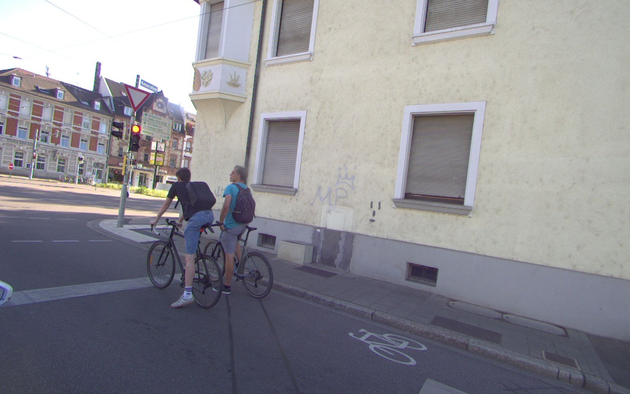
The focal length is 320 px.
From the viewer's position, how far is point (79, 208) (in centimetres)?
1384

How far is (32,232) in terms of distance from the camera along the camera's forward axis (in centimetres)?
774

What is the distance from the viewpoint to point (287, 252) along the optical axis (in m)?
7.61

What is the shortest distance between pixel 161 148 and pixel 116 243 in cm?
2873

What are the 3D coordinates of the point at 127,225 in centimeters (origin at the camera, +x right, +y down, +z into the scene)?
(-631, 61, 1082)

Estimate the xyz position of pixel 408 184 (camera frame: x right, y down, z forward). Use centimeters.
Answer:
(195, -45, 686)

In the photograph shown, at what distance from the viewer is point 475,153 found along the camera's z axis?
6.08m

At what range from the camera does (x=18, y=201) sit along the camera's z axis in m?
13.2

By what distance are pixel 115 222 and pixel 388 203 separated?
955 centimetres

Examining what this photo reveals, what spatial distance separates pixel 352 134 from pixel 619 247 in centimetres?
504

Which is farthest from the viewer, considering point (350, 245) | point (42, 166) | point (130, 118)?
point (130, 118)

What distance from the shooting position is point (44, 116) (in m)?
47.0

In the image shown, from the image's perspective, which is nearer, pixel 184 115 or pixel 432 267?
pixel 432 267

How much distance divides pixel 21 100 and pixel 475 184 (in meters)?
59.6

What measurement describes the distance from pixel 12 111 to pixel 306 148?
55402 mm

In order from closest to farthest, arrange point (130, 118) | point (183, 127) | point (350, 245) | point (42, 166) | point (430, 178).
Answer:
point (430, 178) → point (350, 245) → point (42, 166) → point (130, 118) → point (183, 127)

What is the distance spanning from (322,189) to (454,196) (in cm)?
295

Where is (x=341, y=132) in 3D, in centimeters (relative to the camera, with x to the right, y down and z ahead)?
(57, -165, 757)

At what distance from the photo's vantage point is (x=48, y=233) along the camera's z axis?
785cm

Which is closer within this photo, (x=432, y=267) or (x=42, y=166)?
(x=432, y=267)

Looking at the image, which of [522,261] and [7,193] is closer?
[522,261]

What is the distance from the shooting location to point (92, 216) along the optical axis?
12.1 metres

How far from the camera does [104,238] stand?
827 cm
